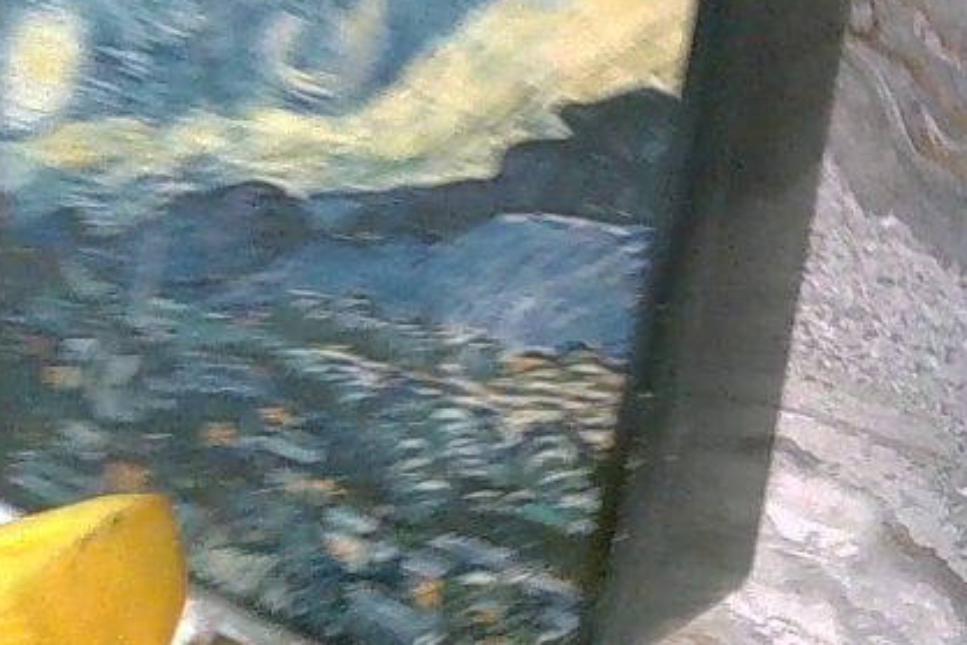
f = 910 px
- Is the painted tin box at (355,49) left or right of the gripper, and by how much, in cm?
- Around 4.7 cm to the left.
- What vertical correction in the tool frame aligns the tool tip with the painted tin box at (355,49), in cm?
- Shift 2.7 cm up.
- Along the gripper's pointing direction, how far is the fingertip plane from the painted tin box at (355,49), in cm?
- Estimated 8.5 cm.
